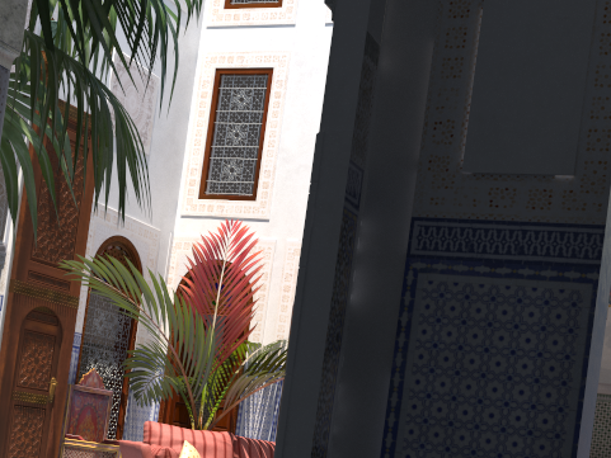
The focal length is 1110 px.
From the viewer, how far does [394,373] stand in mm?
2540

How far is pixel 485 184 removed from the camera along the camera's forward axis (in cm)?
256

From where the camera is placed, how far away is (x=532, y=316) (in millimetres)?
2444

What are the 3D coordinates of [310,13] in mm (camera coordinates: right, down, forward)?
(44, -1504, 8318)

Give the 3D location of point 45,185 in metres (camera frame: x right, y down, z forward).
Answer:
(-1.55, -0.24, 6.86)

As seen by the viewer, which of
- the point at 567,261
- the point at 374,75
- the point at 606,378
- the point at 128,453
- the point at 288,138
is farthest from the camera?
the point at 606,378

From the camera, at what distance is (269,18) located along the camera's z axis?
8436mm

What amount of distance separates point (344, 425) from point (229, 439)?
414 cm

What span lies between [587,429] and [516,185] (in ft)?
1.91

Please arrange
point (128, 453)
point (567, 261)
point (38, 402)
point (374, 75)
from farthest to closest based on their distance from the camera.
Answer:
point (38, 402) > point (128, 453) > point (374, 75) > point (567, 261)

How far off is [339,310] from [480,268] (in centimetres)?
34

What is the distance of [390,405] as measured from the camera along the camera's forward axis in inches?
99.4

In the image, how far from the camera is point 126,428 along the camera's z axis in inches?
308

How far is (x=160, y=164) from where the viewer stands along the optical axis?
8.18 meters

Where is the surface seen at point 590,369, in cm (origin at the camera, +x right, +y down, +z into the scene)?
(58, 28, 224)

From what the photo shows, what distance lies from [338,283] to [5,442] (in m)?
4.52

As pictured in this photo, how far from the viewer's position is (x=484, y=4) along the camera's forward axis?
2.66 meters

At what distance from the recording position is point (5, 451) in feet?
21.5

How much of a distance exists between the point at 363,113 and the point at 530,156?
41 cm

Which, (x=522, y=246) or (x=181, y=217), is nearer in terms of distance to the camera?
(x=522, y=246)

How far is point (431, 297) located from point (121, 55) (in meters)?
1.59

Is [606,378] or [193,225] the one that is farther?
[606,378]

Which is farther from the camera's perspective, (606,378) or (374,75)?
(606,378)
